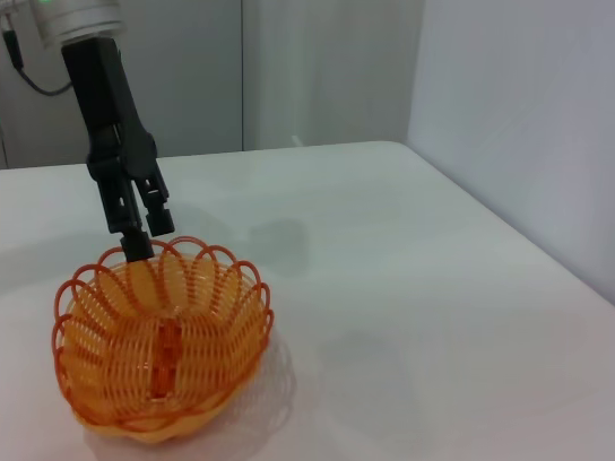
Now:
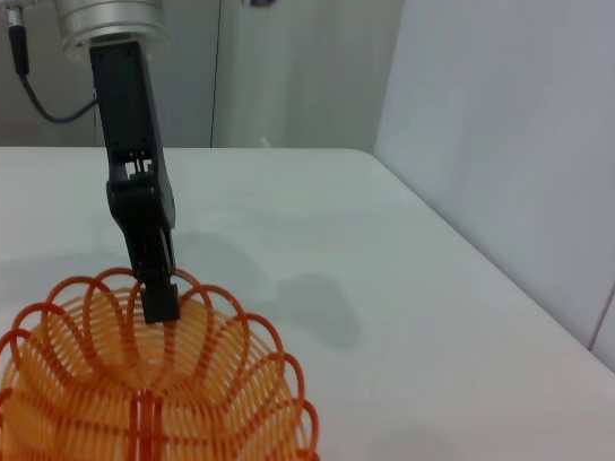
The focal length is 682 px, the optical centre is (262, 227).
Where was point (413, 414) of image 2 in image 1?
[460, 405]
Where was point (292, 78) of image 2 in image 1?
[318, 76]
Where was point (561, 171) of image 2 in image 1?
[598, 148]
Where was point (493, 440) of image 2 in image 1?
[545, 427]
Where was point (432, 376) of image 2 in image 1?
[478, 366]
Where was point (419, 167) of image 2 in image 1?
[453, 155]
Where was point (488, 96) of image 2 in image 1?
[518, 78]
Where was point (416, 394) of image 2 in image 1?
[463, 386]
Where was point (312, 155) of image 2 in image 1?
[343, 151]
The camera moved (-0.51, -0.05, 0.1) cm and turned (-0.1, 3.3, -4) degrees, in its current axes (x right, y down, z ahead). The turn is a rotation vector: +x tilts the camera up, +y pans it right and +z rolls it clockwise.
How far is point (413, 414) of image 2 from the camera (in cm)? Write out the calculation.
In image 1: (460, 405)
Lens distortion: small
Corrected for the turn = (460, 405) rotated by (0.1, -3.3, 4) degrees = (405, 413)
Parallax in x = 405 - 413 = -8 px, too small to triangulate
Estimated depth ≈ 46.8 cm
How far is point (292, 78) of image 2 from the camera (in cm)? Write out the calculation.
In image 1: (318, 76)
Lens distortion: small
Corrected for the turn = (318, 76) rotated by (0.1, -3.3, 4) degrees = (289, 78)
Parallax in x = 289 - 292 = -3 px, too small to triangulate
Estimated depth ≈ 117.5 cm
